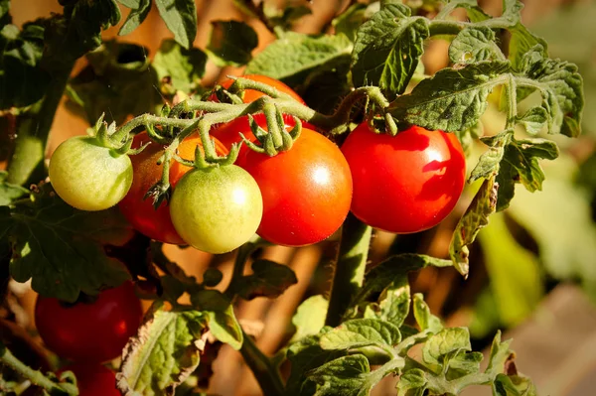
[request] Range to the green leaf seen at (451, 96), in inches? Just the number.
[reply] 14.9
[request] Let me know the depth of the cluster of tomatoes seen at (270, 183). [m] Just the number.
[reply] 0.380
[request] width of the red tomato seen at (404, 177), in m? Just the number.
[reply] 0.044
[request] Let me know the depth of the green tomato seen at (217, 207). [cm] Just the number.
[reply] 34.9
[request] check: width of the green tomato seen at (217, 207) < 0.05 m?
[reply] yes
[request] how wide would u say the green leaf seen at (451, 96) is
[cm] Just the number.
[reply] 2.3
